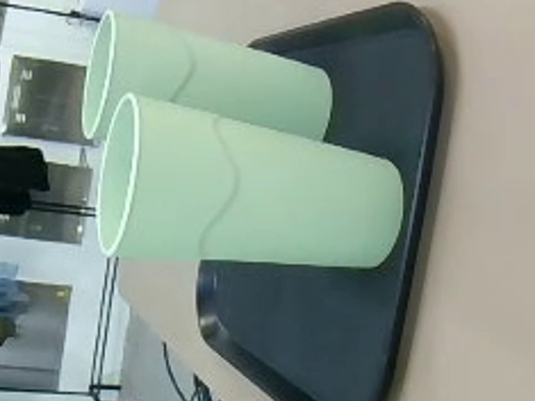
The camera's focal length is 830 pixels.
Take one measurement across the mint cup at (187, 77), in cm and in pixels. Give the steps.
True size ≈ 16.7 cm
Opposite edges: (85, 77), (326, 77)
Size in the image = 326 − 85 = 241 px
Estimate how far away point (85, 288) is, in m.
4.383
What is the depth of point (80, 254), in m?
4.337
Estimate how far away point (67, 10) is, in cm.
408.3
